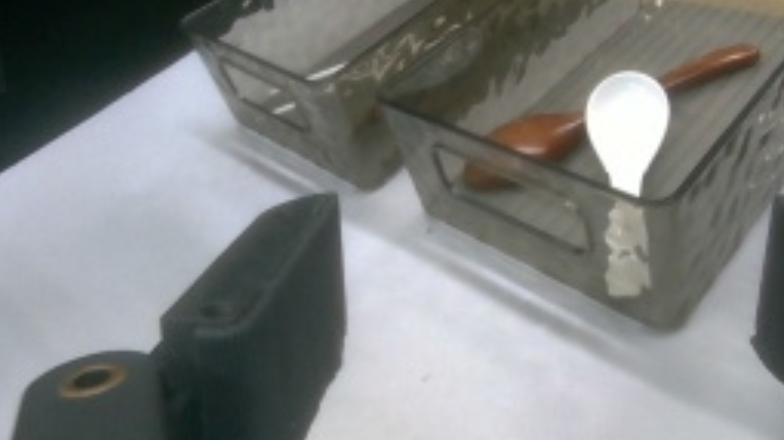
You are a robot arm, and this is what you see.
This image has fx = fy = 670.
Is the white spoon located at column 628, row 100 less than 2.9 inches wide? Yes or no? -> Yes
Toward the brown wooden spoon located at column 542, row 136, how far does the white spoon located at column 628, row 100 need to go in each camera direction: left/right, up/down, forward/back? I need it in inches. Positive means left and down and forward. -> 1.8, 0.8, 0.0
